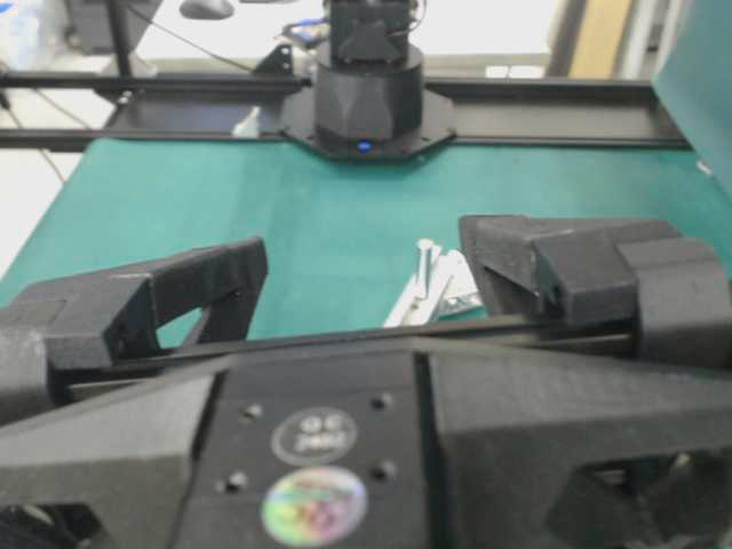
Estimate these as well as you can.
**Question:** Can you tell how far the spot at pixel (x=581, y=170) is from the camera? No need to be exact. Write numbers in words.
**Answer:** Seven hundred eighteen millimetres.

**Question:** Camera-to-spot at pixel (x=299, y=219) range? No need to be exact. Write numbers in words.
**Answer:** Six hundred fourteen millimetres.

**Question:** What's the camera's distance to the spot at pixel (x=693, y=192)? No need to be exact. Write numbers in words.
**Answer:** Seven hundred eight millimetres.

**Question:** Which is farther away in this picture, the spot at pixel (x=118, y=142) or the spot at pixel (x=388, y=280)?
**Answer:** The spot at pixel (x=118, y=142).

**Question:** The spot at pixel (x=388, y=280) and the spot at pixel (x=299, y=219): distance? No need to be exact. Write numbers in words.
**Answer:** One hundred one millimetres.

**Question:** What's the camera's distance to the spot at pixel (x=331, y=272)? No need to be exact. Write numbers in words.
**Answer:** Five hundred sixty-six millimetres.

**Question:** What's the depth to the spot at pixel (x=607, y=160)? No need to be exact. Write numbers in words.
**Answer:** Seven hundred thirty-nine millimetres.

